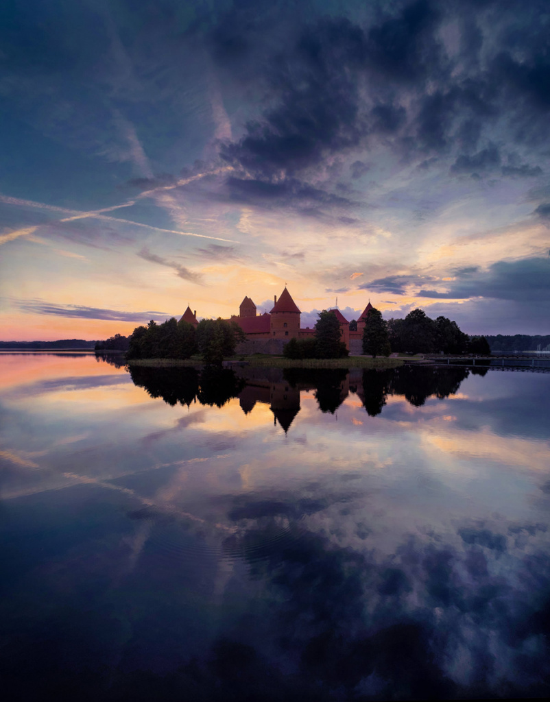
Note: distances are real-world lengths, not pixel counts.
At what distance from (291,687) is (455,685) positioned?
2.18 m

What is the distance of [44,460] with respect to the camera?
1393 cm

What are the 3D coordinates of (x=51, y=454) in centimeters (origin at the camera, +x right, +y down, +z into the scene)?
(-930, 433, 1466)

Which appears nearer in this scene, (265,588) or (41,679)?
(41,679)

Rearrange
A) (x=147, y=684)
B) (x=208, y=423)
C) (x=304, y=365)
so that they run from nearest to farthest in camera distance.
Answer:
1. (x=147, y=684)
2. (x=208, y=423)
3. (x=304, y=365)

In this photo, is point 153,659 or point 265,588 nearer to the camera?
point 153,659

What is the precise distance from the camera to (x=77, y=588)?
643cm

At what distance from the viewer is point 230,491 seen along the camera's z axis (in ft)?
35.8

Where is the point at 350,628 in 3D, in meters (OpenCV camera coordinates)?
(1.19, 4.36, 5.51)

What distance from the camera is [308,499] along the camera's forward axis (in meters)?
10.3

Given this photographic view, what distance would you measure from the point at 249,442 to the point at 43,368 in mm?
62926

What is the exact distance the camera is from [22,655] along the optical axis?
199 inches

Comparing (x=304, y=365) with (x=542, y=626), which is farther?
(x=304, y=365)

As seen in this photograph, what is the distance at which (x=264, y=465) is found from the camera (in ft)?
44.1

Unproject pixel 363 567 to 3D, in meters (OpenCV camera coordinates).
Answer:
(1.76, 4.34, 7.03)

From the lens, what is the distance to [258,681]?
4.74 m

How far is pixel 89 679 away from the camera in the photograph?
475cm

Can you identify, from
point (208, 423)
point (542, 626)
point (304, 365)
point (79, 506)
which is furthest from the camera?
point (304, 365)

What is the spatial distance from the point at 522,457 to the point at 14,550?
17262 mm

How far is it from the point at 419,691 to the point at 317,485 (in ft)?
22.5

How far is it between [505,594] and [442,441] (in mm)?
11229

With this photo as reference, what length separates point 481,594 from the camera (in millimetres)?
6336

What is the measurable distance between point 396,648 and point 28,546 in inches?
307
